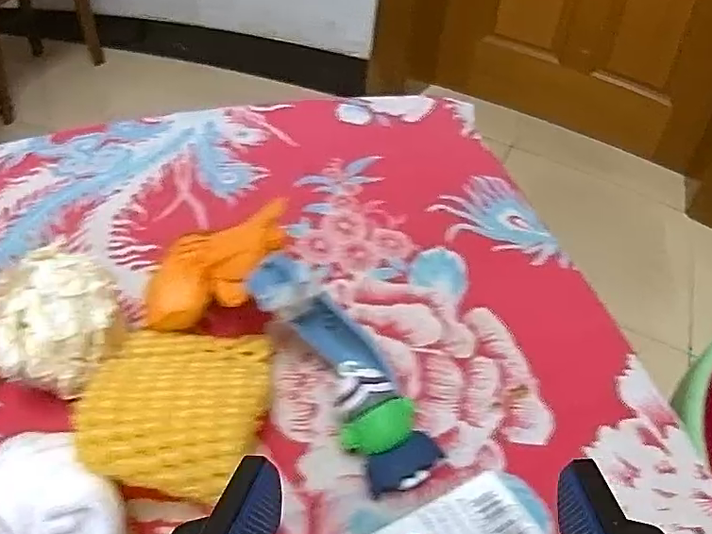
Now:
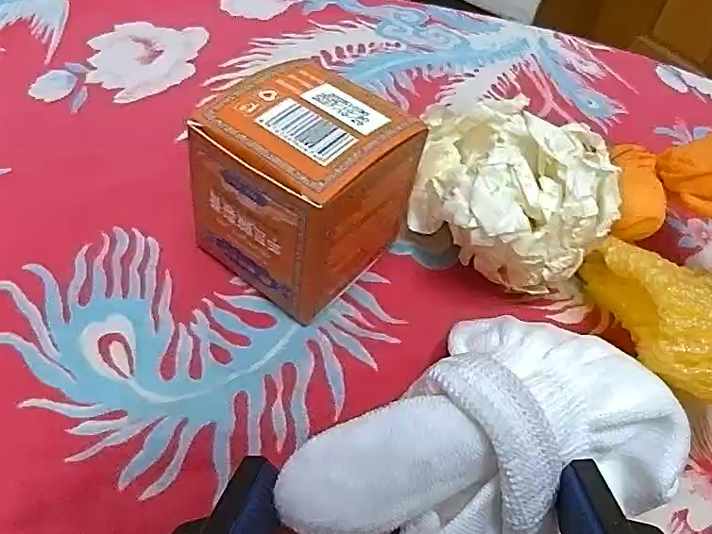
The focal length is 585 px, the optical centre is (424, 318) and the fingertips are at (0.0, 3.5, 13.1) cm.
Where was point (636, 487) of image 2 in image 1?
out of view
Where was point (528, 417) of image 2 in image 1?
out of view
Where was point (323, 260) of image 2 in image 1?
out of view
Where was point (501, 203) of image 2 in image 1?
[6, 345]
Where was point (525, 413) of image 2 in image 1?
out of view
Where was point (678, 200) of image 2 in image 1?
[215, 284]
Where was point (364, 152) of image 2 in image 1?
out of view
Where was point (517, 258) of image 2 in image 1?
[38, 379]
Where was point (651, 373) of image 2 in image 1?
[87, 472]
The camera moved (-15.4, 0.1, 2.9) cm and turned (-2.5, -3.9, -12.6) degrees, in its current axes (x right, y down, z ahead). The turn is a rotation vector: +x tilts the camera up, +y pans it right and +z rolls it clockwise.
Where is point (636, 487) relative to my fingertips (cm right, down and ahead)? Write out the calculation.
Match in image 1: out of view, so can't triangulate
Depth ≈ 12.5 cm
Right of the camera ≈ 4.9 cm
Down from the camera ≈ 3.9 cm
From the fingertips = (right, down, depth) − fingertips = (4.9, 3.9, 12.5) − (0.0, 3.5, 13.1) = (4.9, 0.4, -0.6) cm
Between the fingers? maybe
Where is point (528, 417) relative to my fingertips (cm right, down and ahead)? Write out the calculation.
Match in image 1: out of view, so can't triangulate
Depth ≈ 11.3 cm
Right of the camera = (x − centre x) × depth ÷ focal length = (528 − 424) × 11.3 ÷ 585 = 2.0 cm
Down from the camera = (y − centre y) × depth ÷ focal length = (417 − 318) × 11.3 ÷ 585 = 1.9 cm
From the fingertips = (right, down, depth) − fingertips = (2.0, 1.9, 11.3) − (0.0, 3.5, 13.1) = (2.0, -1.6, -1.8) cm
Between the fingers? no
